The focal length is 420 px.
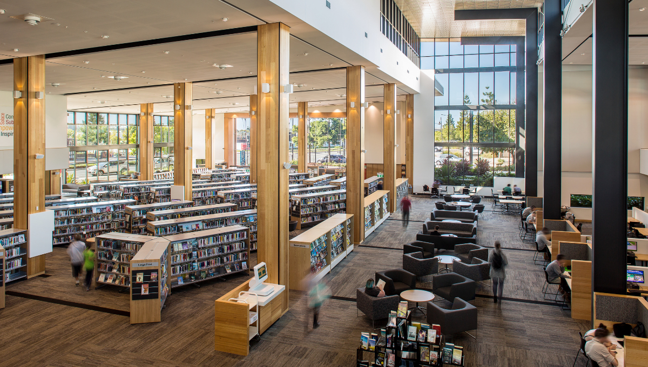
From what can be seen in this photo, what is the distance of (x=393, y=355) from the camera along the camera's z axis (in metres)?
5.63

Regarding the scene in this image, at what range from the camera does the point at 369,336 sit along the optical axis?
19.6 feet

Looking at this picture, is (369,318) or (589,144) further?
(589,144)

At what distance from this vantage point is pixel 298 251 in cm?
959

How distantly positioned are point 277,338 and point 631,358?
5.11 metres

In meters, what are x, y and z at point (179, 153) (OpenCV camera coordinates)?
(-5.71, -1.18, 16.47)

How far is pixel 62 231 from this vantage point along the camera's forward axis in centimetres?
1363

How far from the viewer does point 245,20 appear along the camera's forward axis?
26.1 feet

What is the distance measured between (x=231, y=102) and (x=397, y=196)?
38.6ft

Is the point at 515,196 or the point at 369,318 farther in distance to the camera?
the point at 515,196

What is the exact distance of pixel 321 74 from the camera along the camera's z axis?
15484mm

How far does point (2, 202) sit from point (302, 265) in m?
11.7

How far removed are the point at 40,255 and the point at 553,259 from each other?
13.1 meters

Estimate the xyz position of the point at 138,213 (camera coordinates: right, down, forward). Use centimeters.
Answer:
(-598, 97, 1344)

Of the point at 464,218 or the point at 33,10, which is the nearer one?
the point at 33,10

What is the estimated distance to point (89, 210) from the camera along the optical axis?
14.1 metres

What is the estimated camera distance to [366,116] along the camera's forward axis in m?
30.0

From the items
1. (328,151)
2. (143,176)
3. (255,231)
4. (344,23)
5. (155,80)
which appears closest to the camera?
(344,23)

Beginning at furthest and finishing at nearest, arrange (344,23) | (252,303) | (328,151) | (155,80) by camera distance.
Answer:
1. (328,151)
2. (155,80)
3. (344,23)
4. (252,303)

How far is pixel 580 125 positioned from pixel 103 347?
767 inches

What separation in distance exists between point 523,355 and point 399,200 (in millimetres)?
15046

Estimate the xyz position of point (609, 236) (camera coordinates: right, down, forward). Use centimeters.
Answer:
(492, 92, 718)

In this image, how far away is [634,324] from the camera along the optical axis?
677 centimetres
